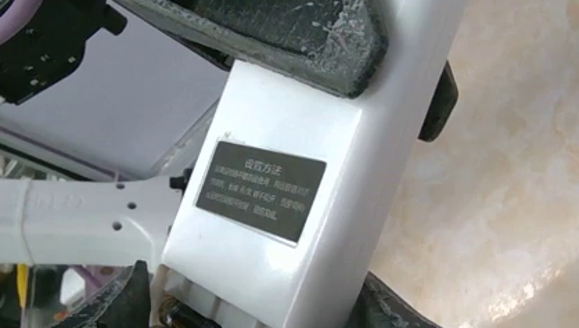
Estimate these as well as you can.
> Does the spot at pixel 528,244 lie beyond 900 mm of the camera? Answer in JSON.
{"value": false}
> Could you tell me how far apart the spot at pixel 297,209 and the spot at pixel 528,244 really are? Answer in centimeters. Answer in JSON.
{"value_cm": 33}
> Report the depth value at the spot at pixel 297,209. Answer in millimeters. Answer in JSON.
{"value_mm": 118}
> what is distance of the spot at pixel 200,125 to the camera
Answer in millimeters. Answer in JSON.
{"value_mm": 794}
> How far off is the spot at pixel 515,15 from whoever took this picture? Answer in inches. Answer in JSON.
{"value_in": 19}
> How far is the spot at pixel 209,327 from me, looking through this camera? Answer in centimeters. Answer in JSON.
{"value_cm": 13}
